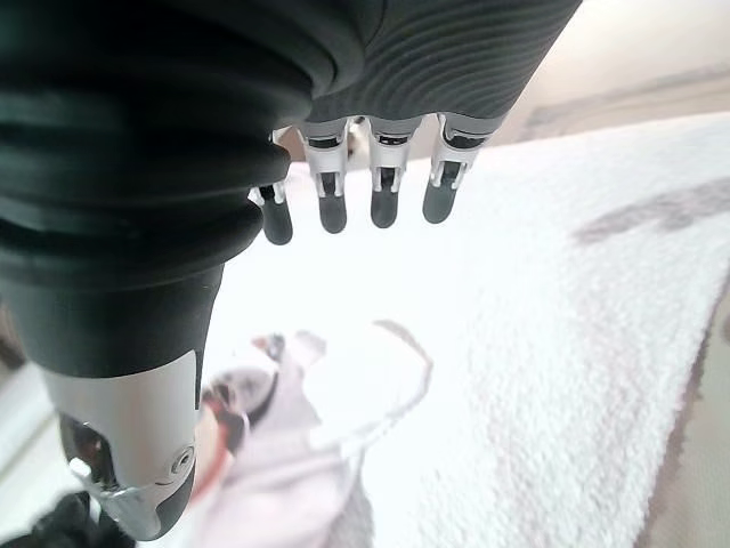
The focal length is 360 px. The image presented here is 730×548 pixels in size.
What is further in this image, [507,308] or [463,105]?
[507,308]

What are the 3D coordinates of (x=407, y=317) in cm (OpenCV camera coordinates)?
(6.0, 2.6, 35.7)

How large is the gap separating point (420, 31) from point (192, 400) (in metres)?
0.096

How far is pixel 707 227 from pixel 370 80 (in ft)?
1.148

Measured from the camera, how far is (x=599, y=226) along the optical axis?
1.074 ft

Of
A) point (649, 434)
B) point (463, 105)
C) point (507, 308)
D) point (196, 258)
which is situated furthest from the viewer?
point (507, 308)

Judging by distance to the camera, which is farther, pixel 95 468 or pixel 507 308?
pixel 507 308

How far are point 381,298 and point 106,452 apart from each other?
0.327 metres

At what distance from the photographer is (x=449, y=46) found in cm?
7.1

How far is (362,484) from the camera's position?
275 mm

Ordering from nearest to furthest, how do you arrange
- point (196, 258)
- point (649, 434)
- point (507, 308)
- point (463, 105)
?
point (196, 258)
point (463, 105)
point (649, 434)
point (507, 308)

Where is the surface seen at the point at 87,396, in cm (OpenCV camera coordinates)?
(-5.1, 2.1, 7.1)

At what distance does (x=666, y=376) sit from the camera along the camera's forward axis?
242 millimetres

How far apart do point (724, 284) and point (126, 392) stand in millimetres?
367

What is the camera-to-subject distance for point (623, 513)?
0.690 feet

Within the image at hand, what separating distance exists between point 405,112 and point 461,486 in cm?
24.9

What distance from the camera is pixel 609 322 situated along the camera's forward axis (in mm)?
278

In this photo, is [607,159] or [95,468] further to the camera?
[607,159]

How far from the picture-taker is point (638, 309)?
275 millimetres

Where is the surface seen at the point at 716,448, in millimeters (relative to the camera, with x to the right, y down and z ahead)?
(217, 92, 208)

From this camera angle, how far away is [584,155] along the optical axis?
0.385 m

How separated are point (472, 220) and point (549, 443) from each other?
23.6cm

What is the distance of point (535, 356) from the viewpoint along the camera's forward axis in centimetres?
28.6
